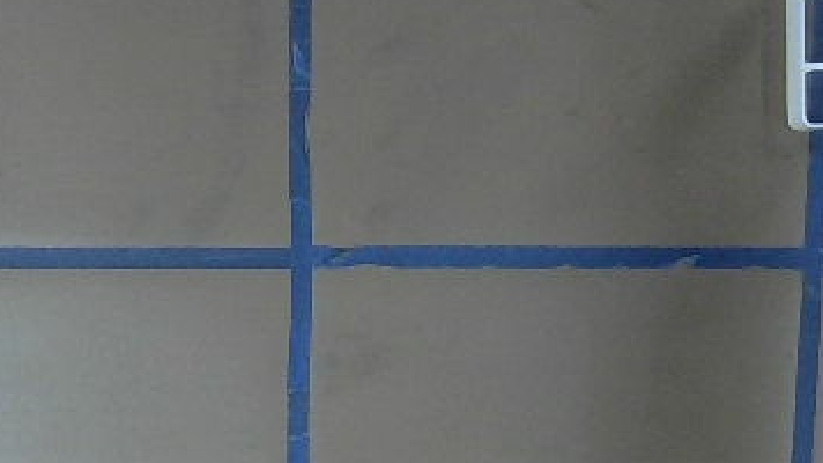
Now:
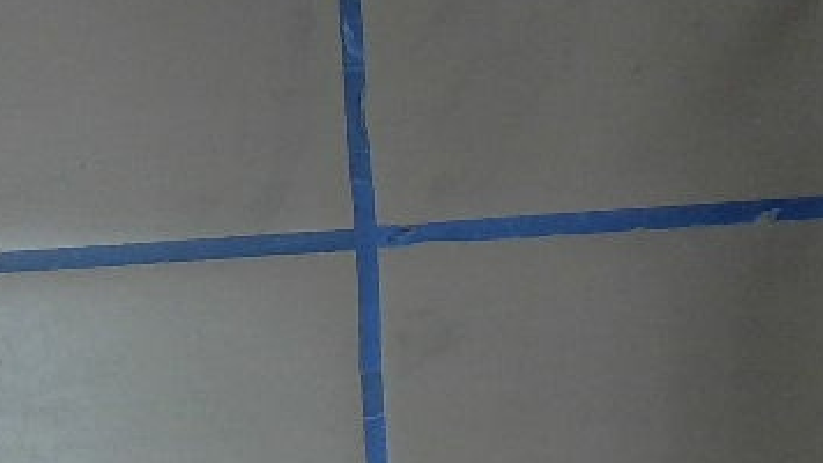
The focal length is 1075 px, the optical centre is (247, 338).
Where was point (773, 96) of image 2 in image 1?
[696, 148]
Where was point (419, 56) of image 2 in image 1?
[365, 82]
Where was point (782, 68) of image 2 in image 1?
[706, 122]
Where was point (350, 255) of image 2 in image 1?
[284, 274]
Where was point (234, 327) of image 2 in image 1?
[163, 338]
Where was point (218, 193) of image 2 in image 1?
[156, 202]
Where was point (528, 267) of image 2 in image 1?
[457, 297]
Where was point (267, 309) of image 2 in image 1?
[197, 322]
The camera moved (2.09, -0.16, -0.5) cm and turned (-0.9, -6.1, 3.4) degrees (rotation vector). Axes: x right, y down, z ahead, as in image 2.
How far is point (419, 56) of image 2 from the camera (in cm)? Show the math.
Match in image 1: (365, 82)
Lens distortion: small
With the camera's turn undone = (365, 82) rotated by (0.9, 6.1, -3.4) degrees = (467, 49)
Shift in x = 467 - 419 = 48 px
Pixels from centre = 467 - 247 = 220 px
Depth = (focal length * move right - pixels from centre * move ahead) / shift = (1075 * 2.09 - 220 * (-0.5)) / 48 = (2246.75 - (-110)) / 48 = 2356.75 / 48 = 49.1 cm
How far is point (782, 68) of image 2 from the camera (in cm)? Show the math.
Match in image 1: (706, 122)
Lens distortion: small
With the camera's turn undone = (706, 122) rotated by (0.9, 6.1, -3.4) degrees = (835, 60)
Shift in x = 835 - 782 = 53 px
Pixels from centre = 835 - 247 = 588 px
Depth = (focal length * move right - pixels from centre * move ahead) / shift = (1075 * 2.09 - 588 * (-0.5)) / 53 = (2246.75 - (-294)) / 53 = 2540.75 / 53 = 47.9 cm
